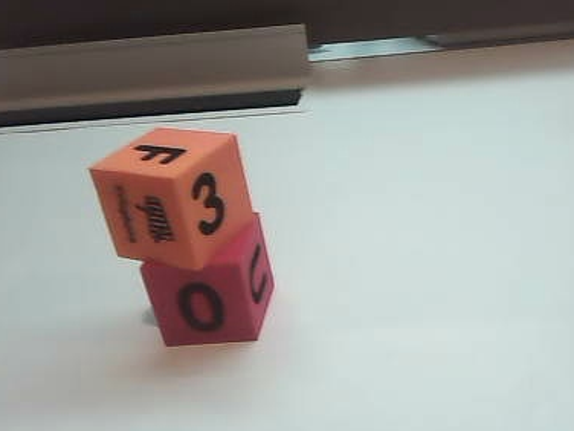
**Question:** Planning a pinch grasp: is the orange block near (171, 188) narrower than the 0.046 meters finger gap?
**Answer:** No.

